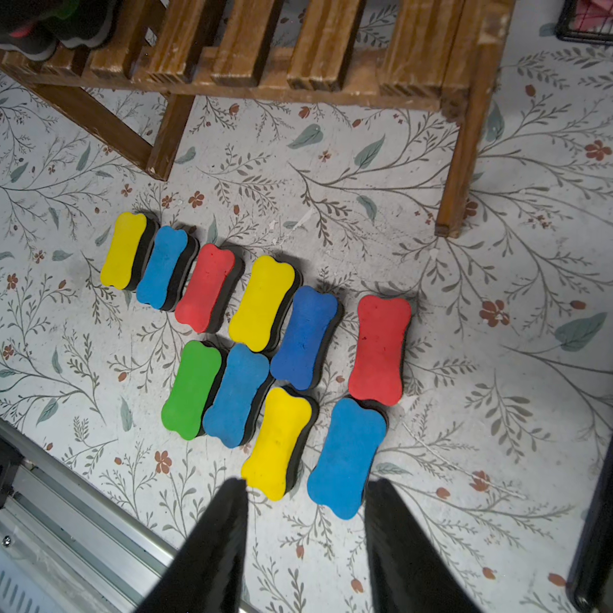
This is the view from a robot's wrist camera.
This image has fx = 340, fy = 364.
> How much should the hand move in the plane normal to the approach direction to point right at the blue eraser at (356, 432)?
3.2cm right / 9.8cm down
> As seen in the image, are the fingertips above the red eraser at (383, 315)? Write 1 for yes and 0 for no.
0
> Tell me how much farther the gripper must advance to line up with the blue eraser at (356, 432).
approximately 11.5cm
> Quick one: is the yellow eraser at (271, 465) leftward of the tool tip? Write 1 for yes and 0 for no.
1
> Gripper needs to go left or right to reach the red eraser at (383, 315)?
right
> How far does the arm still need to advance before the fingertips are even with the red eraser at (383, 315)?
approximately 15.5cm
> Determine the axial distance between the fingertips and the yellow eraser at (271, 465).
approximately 11.4cm
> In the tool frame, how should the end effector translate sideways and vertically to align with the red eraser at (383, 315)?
5.2cm right / 3.2cm down
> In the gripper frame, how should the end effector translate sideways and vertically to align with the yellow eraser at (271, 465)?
2.9cm left / 12.7cm down
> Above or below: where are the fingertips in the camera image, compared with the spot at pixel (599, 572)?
above
